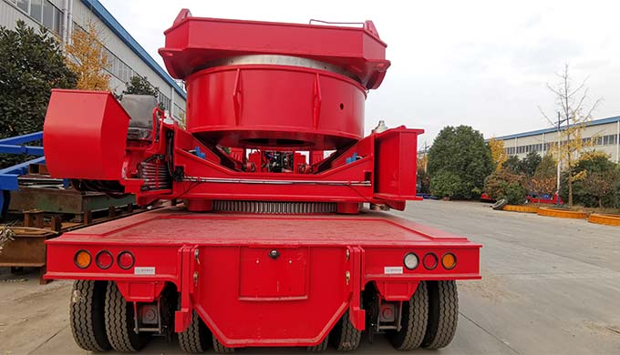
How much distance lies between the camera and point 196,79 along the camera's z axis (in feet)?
12.2

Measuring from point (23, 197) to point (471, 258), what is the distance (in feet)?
19.7

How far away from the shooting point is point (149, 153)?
9.23ft

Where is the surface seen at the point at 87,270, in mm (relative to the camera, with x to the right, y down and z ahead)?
(-1399, 587, 2217)

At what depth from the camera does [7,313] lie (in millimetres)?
3723

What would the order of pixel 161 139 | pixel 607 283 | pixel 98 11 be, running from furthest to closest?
pixel 98 11
pixel 607 283
pixel 161 139

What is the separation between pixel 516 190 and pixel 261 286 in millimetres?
24524

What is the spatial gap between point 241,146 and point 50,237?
10.1ft

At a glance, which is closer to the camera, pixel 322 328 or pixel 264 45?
pixel 322 328

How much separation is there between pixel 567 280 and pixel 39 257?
8009 millimetres

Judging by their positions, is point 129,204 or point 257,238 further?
point 129,204

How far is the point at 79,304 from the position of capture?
2.55 meters

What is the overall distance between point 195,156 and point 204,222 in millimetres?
702

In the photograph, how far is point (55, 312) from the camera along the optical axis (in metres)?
3.77

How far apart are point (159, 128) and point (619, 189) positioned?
2273 cm

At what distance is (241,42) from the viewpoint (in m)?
3.44

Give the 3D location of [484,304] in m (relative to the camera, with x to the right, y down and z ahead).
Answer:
(2.25, 1.64, 4.54)

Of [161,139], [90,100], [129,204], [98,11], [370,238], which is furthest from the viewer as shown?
[98,11]

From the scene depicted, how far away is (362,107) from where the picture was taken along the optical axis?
13.5ft

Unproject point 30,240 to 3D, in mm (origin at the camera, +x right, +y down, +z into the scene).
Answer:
(-3846, 872, 4859)

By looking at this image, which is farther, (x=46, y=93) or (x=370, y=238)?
(x=46, y=93)

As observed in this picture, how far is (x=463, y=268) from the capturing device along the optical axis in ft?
8.08

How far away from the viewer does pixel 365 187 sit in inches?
139
